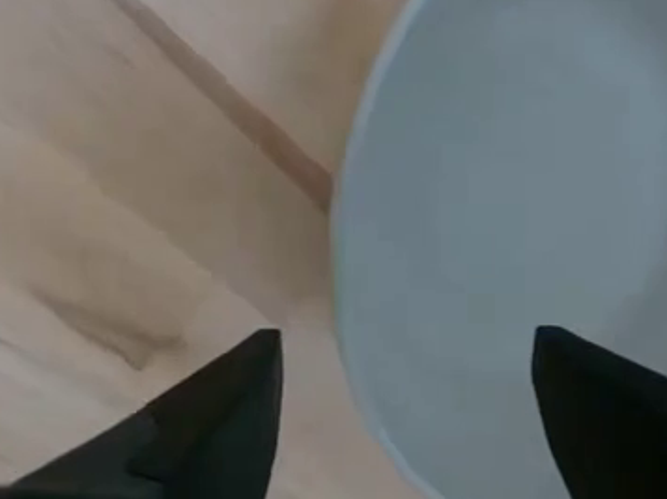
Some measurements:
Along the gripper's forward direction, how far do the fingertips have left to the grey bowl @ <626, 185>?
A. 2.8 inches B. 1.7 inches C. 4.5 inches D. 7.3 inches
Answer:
C.
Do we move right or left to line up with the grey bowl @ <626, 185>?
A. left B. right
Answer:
B.
